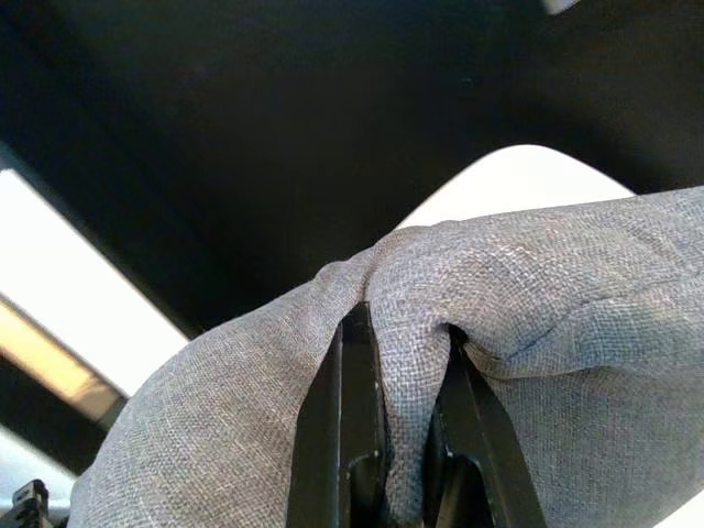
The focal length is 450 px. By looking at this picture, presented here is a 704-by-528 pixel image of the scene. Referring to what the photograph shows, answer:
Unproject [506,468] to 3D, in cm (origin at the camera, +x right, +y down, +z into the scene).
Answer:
(2.2, 3.0, 6.4)

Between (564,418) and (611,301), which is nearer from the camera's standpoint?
(611,301)

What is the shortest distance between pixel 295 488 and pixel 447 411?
0.025m

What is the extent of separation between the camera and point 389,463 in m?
0.071

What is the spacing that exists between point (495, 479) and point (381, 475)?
16 mm

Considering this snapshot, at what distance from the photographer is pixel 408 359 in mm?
73

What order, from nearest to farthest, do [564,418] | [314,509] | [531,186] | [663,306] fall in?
[314,509]
[663,306]
[564,418]
[531,186]

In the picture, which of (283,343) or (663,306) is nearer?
(663,306)

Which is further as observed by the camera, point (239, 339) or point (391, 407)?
point (239, 339)

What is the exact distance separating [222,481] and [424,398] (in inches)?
1.84

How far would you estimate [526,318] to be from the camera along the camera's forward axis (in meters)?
0.077

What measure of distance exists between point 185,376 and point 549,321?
0.283 feet

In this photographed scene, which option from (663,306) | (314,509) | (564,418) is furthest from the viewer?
(564,418)

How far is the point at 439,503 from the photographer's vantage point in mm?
69

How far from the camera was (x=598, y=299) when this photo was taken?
78 millimetres

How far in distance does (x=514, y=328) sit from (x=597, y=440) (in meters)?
0.053

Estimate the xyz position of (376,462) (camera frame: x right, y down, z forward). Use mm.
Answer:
(4, 30, 65)

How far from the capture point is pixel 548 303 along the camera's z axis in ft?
0.254

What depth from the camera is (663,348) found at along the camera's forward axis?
0.083m

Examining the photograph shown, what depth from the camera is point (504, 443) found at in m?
0.067

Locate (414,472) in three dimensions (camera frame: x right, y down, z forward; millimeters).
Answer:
(10, 35, 72)

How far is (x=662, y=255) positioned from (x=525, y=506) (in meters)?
0.062

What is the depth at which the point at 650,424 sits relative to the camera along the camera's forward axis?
107mm
